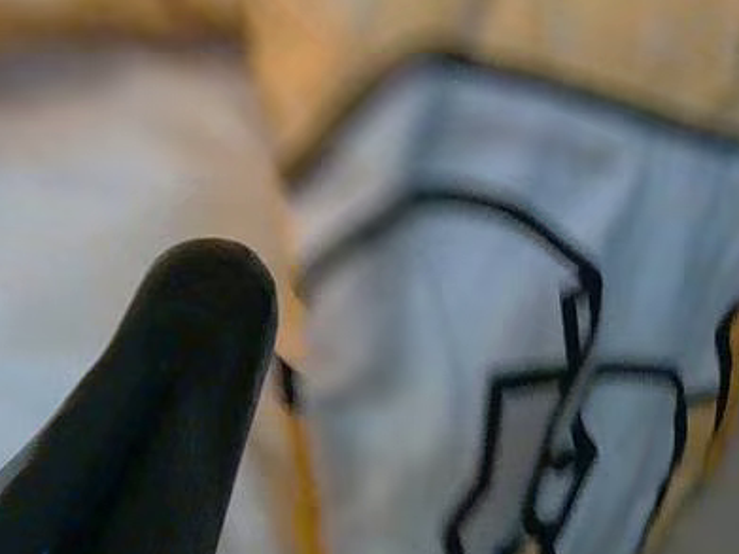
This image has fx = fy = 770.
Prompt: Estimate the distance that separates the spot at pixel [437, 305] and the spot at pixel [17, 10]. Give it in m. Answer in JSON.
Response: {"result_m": 0.117}

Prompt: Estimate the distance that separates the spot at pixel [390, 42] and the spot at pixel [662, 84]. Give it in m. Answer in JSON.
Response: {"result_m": 0.084}

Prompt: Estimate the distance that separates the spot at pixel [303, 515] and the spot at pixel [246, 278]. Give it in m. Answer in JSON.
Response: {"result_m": 0.084}

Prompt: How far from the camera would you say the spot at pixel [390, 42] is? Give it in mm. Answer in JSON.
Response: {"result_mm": 171}

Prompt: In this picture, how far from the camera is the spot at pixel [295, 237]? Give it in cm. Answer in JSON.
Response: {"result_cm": 17.1}

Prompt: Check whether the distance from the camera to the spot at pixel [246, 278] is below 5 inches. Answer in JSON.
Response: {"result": true}

